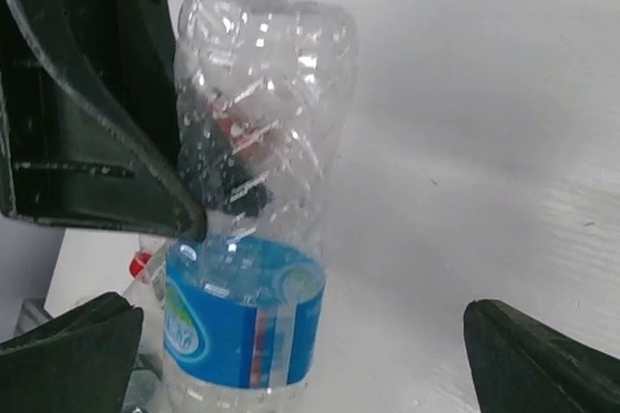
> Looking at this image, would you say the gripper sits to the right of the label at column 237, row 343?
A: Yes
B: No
A
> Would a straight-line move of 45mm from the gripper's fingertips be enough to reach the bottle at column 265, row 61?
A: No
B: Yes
A
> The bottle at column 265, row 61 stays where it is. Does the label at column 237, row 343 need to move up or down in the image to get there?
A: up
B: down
A
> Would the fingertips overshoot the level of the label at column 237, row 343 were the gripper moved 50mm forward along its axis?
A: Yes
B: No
A
